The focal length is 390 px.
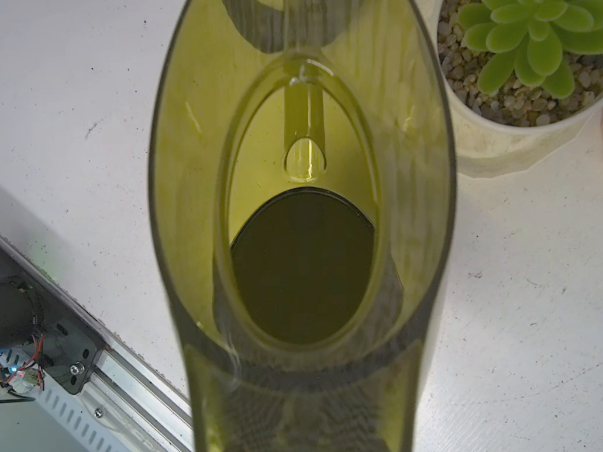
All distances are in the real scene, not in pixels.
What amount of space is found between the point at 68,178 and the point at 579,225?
41.3 centimetres

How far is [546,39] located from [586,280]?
0.175 meters

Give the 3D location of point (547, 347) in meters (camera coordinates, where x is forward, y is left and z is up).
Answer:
(0.288, -0.172, -0.080)

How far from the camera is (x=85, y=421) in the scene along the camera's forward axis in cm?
38.6

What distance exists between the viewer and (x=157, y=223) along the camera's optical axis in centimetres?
7.7

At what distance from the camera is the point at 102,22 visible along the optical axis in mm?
329

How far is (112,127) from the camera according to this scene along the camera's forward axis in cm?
33.9

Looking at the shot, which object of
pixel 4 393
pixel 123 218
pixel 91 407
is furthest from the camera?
pixel 4 393

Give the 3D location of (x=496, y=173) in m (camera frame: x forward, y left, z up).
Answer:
(0.270, -0.128, 0.032)

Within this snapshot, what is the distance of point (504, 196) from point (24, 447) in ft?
1.728

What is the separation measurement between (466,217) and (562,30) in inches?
5.37

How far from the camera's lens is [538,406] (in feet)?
0.965

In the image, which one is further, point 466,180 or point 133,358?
point 133,358

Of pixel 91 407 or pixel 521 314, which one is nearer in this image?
pixel 521 314

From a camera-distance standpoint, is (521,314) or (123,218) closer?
(521,314)

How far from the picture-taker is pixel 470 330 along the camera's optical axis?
0.975 feet

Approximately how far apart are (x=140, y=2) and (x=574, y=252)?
37.2 centimetres

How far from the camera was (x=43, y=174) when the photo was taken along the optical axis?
36.2 cm

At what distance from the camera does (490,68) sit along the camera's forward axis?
18.9 centimetres

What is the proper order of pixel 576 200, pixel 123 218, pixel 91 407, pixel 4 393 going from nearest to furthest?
1. pixel 576 200
2. pixel 123 218
3. pixel 91 407
4. pixel 4 393

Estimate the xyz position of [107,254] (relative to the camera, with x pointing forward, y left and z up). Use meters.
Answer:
(0.356, 0.182, -0.025)

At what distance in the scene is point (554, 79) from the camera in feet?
0.595
